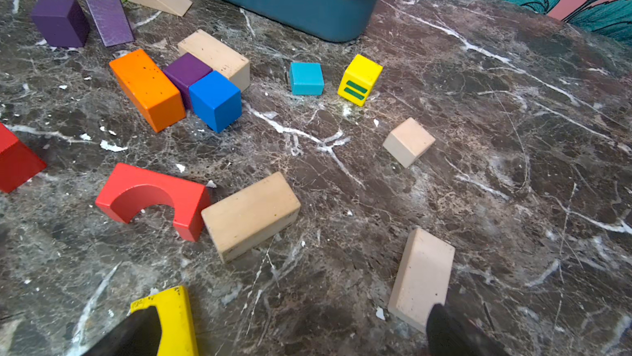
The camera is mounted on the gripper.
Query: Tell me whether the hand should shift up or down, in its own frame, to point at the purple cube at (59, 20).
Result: It's up.
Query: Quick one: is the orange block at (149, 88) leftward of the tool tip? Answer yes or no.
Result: yes
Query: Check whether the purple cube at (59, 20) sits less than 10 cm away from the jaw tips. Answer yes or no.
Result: no
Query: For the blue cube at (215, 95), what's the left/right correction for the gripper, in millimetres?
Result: I'd say 61 mm left.
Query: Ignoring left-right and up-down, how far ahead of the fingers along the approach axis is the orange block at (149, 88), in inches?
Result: About 6.2 in along the axis.
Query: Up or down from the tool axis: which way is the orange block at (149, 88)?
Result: Shift up.
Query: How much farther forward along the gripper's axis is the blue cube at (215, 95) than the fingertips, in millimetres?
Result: 159 mm more.
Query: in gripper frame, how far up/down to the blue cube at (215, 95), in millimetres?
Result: The gripper should go 37 mm up.
